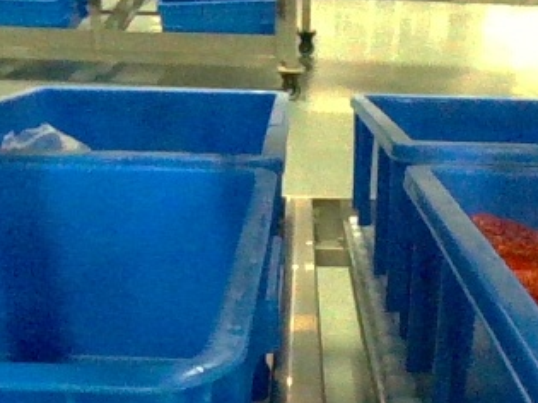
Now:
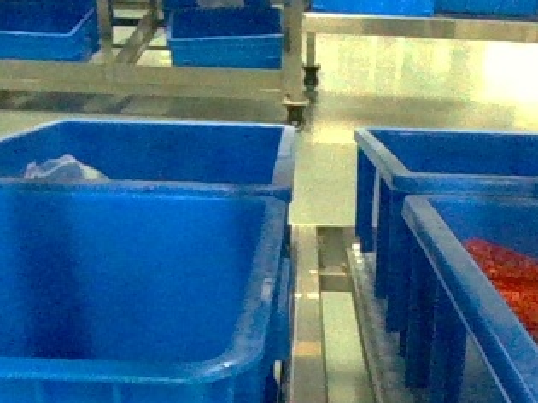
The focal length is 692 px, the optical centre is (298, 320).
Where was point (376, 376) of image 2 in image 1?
[375, 360]
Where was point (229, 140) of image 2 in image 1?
[219, 108]
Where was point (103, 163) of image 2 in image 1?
[84, 132]
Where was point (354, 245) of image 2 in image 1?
[351, 217]
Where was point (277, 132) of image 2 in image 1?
[269, 99]
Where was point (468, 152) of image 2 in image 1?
[471, 120]
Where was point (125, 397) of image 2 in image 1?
out of view
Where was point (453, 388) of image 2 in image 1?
[460, 377]
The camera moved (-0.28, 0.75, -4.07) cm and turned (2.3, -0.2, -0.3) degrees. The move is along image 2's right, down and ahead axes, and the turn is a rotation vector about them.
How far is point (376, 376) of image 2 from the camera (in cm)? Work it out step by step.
Match in image 1: (375, 360)
Lens distortion: small
Corrected for the turn = (375, 360) rotated by (-2.3, 0.2, 0.3) degrees = (377, 388)
Disparity in y = 388 - 376 = 12 px
Pixels from centre = 388 - 320 = 68 px
Depth = (focal length * move down - pixels from centre * move ahead) / disparity = (692 * 0.75 - 68 * (-4.07)) / 12 = (519 - (-276.76)) / 12 = 795.76 / 12 = 66.3 cm
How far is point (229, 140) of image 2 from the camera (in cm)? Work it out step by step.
Match in image 1: (219, 108)
Lens distortion: small
Corrected for the turn = (219, 108) rotated by (-2.3, 0.2, 0.3) degrees = (223, 138)
Disparity in x = 223 - 229 = -6 px, too small to triangulate
Depth by eye ~ 102.9 cm
